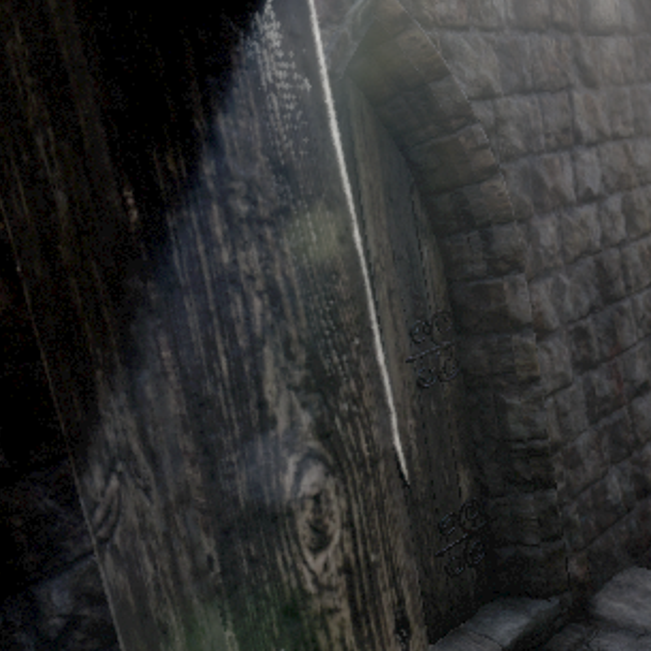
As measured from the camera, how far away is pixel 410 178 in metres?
4.47

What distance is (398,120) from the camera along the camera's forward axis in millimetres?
4294

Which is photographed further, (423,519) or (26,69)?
(423,519)

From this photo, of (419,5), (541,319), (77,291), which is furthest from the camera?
(541,319)

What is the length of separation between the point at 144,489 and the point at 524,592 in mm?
4937

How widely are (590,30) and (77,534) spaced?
5.03 m

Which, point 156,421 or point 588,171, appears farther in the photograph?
point 588,171

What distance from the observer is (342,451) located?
0.73 m

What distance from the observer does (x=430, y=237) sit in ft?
15.1

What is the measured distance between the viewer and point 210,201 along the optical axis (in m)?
0.63

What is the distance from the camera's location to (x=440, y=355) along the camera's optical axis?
459 cm

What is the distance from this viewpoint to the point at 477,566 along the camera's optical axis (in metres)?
4.87

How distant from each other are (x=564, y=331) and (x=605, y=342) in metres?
0.60

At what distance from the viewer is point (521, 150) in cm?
474

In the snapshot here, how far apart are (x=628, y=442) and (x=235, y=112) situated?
5.68m

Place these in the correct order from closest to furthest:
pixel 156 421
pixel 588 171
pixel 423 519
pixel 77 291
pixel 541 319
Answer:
pixel 156 421 < pixel 77 291 < pixel 423 519 < pixel 541 319 < pixel 588 171

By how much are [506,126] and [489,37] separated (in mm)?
575

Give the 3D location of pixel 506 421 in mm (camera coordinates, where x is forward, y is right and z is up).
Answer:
(4768, 1247, -667)

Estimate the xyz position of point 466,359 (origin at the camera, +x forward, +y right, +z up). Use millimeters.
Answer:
(4775, 969, -239)

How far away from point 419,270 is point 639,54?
3.14 m

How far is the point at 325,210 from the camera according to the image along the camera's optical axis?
29.0 inches

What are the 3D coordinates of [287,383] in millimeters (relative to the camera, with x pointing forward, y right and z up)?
(685, -40, -58)

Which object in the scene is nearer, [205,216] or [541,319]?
[205,216]
